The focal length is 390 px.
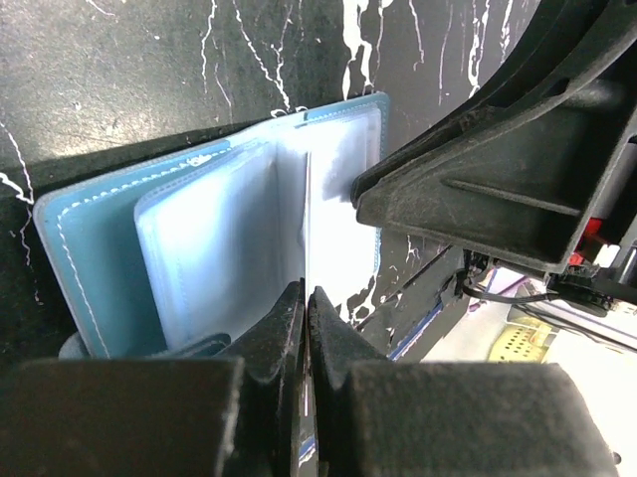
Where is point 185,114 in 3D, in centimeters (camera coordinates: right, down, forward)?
(-3.8, -3.9, 11.9)

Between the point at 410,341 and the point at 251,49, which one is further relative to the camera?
the point at 410,341

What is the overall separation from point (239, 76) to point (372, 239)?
111 millimetres

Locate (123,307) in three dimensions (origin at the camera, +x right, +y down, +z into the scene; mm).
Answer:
(-53, 19, 110)

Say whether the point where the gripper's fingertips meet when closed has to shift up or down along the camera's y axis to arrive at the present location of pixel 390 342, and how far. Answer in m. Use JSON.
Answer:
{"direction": "down", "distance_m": 0.065}

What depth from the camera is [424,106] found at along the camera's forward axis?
22.8 centimetres

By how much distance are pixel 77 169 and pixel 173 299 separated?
0.04 m

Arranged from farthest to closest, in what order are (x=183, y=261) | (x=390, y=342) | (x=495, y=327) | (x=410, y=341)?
(x=495, y=327) → (x=410, y=341) → (x=390, y=342) → (x=183, y=261)

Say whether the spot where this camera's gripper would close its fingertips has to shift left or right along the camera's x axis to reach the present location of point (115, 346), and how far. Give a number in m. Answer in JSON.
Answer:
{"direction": "left", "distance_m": 0.055}

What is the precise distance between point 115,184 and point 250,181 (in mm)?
42

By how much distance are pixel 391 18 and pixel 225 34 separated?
0.309 feet

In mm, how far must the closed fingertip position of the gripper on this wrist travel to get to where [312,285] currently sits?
14

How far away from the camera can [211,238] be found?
11.8cm

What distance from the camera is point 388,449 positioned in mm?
29

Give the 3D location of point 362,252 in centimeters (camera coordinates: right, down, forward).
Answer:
(2.6, 0.6, 20.0)

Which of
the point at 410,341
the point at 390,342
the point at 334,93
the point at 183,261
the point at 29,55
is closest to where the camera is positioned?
the point at 29,55

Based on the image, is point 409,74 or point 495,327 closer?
point 409,74

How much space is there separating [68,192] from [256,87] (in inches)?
2.82

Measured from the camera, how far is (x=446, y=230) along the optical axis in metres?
0.16

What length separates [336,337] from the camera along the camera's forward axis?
0.299 ft

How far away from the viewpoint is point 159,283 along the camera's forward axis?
9.8 cm

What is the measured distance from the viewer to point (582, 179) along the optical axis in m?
0.14

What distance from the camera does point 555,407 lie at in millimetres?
31

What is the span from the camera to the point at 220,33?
0.12 metres

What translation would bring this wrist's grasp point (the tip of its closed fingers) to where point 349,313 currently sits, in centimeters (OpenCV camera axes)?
(2.6, 2.6, 9.6)

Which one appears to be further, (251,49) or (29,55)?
(251,49)
